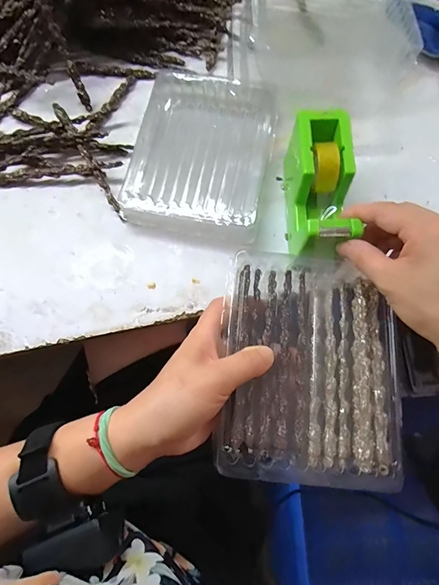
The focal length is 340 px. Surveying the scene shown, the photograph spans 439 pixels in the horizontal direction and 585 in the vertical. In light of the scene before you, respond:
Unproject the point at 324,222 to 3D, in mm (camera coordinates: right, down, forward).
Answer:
(91, -60, 296)

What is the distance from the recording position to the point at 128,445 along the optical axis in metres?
0.240

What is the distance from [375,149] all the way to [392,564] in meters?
0.972

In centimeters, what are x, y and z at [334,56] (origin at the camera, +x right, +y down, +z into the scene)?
(14.1, -28.8, 41.9)

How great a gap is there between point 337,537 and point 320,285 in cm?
87.8

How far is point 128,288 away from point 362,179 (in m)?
0.280

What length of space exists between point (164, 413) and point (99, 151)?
1.004ft

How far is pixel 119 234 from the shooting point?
36.7 centimetres

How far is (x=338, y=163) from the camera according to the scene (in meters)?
0.301

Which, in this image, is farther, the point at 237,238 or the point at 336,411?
the point at 237,238

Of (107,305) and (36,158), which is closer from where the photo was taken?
(107,305)

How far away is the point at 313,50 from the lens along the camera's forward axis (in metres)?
0.422

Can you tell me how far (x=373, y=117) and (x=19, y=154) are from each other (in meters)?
0.403

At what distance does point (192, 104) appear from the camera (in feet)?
1.334

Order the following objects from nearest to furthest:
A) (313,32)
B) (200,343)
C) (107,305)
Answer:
(200,343), (107,305), (313,32)

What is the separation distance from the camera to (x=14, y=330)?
340 mm

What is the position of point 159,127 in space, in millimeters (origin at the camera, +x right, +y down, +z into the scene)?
(-71, -194, 403)

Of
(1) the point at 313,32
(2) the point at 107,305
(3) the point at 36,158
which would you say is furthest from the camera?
(1) the point at 313,32

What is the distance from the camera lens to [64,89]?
0.422m

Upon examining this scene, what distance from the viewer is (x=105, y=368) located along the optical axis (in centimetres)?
47.3

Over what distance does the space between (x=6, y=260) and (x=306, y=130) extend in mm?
329

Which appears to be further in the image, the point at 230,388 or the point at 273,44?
the point at 273,44

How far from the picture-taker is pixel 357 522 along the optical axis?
2.908 feet
